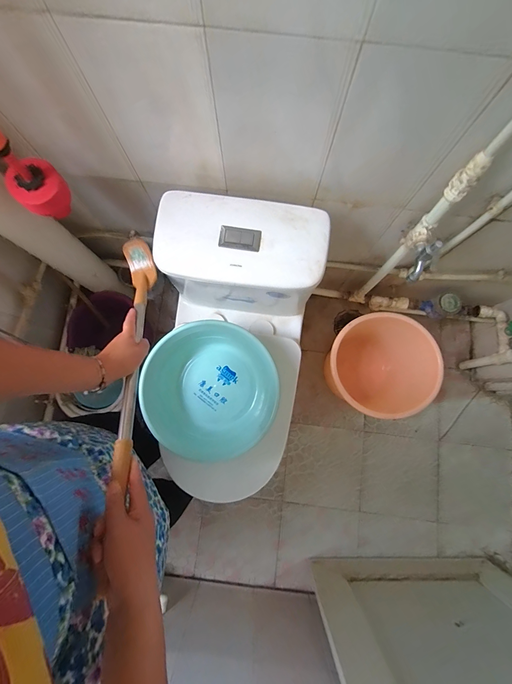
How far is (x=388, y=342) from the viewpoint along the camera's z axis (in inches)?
40.90

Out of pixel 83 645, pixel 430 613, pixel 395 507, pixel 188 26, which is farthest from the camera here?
pixel 395 507

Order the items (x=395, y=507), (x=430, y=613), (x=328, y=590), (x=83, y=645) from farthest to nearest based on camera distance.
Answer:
(x=395, y=507)
(x=328, y=590)
(x=430, y=613)
(x=83, y=645)

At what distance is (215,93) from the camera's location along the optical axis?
1.500 ft

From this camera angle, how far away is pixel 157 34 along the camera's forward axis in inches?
15.08

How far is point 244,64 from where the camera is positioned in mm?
408

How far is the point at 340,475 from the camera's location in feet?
3.677

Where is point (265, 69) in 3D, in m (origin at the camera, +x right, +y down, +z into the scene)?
(0.014, -0.385, 0.411)

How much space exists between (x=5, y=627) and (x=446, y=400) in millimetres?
1351

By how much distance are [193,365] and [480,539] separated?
125.0cm

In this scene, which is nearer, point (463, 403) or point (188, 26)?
point (188, 26)

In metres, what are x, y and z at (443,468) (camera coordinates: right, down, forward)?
(0.719, 0.482, 1.110)

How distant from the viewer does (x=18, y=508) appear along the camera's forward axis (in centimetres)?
28.1

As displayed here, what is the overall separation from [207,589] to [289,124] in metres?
1.366

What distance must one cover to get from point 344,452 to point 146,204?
1.079 meters

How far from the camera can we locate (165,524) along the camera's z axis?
2.057 feet

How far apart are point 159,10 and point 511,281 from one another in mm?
1029

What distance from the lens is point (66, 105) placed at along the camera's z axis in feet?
1.685

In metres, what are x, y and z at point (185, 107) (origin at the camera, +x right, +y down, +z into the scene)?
(-0.119, -0.399, 0.493)

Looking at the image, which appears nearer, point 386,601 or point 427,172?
point 427,172

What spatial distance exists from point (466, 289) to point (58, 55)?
3.910 ft

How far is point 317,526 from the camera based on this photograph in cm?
108.7
